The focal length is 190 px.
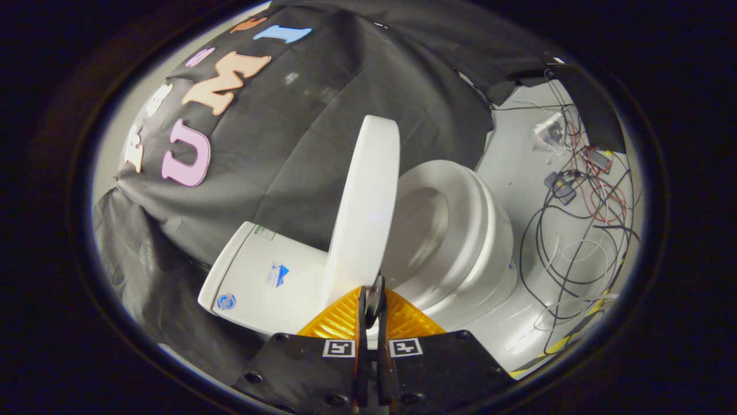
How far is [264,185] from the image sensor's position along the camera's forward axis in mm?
626

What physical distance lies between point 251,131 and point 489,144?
0.994m

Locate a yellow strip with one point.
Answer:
(561, 343)

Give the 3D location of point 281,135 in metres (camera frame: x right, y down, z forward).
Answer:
(-0.338, -0.337, 0.582)

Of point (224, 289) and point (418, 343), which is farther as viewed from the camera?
point (224, 289)

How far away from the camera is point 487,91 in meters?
0.652

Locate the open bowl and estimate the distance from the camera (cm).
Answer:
(423, 222), 30.9 cm

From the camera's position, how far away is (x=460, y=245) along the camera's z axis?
0.611 ft

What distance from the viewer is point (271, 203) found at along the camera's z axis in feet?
2.138

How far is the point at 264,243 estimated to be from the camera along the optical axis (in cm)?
44.2

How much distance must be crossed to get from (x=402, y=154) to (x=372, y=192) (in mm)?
628

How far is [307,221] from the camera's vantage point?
0.712 m

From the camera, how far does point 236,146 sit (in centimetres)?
53.7

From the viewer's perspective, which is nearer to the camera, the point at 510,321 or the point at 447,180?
the point at 447,180

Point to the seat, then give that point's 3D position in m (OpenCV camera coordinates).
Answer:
(460, 230), at (0.098, 0.019, 0.196)

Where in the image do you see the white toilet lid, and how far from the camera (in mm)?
[365, 214], 124 mm

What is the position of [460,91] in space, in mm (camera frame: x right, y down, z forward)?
(408, -666, 627)

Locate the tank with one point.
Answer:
[270, 276]

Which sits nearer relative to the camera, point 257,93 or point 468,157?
point 257,93

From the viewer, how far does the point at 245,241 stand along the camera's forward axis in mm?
402

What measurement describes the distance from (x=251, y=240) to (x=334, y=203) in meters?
0.360

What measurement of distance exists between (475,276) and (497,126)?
0.887 m
